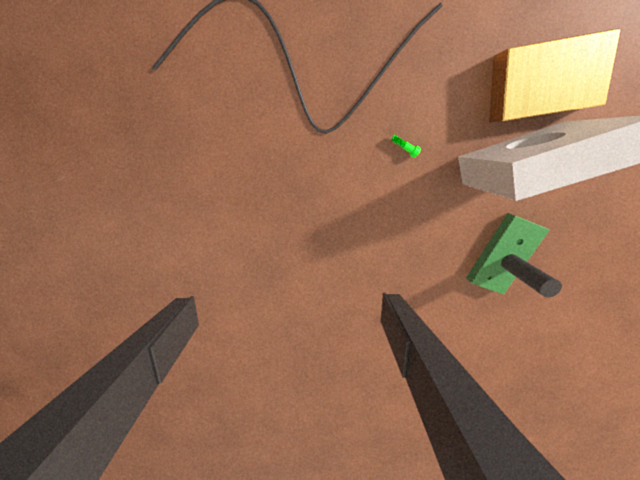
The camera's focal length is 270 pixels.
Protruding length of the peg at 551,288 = 5.0 cm
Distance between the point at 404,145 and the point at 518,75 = 9.0 cm
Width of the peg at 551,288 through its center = 1.6 cm
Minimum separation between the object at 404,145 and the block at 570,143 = 3.6 cm
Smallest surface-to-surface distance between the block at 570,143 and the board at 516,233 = 4.0 cm
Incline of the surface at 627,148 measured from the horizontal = 0 degrees
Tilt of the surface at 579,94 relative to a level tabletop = 0 degrees
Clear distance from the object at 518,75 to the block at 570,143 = 0.9 cm
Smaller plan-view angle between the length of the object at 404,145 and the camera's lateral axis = 30 degrees
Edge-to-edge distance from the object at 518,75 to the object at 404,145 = 6.0 cm
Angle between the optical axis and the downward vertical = 20 degrees
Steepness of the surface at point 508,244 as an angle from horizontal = 0 degrees
